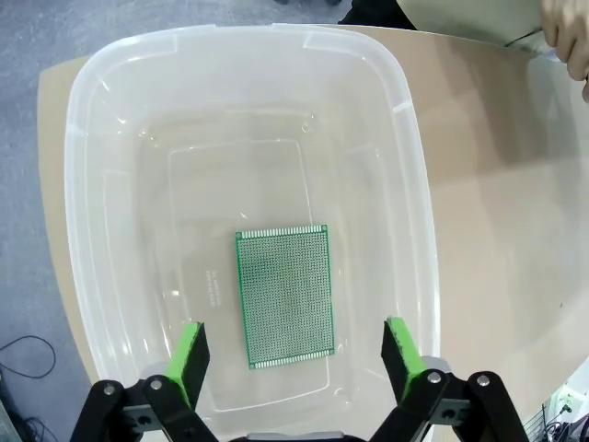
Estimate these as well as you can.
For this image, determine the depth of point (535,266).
That's 374 millimeters.
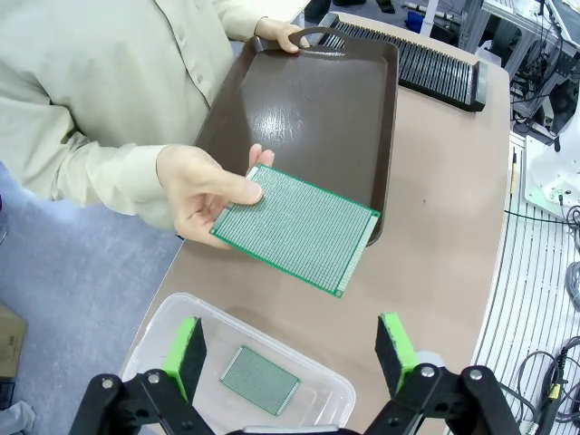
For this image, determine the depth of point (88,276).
That's 1496 millimeters.
